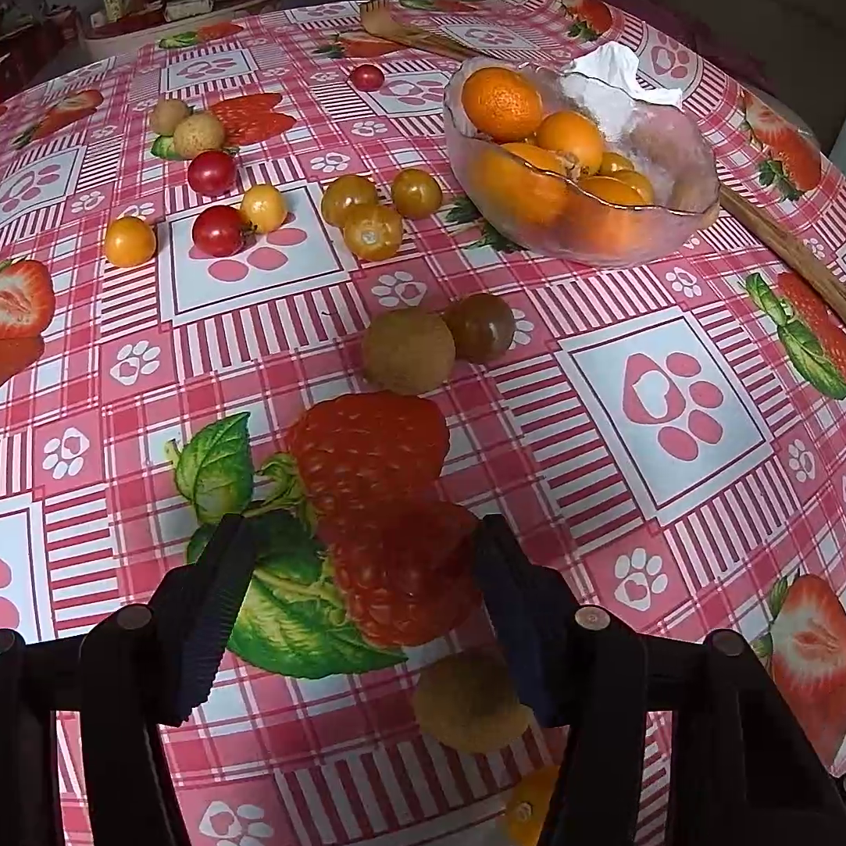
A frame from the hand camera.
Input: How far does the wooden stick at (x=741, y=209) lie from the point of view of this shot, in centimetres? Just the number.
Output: 19.9
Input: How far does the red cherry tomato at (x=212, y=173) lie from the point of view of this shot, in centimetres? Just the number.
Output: 18.9
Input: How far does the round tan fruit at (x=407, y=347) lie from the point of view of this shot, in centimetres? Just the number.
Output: 13.2
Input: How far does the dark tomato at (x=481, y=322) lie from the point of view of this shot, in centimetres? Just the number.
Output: 13.9
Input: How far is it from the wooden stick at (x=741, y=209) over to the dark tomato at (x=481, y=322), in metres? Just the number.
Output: 0.213
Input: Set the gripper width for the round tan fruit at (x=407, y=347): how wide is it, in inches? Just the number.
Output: 1.0
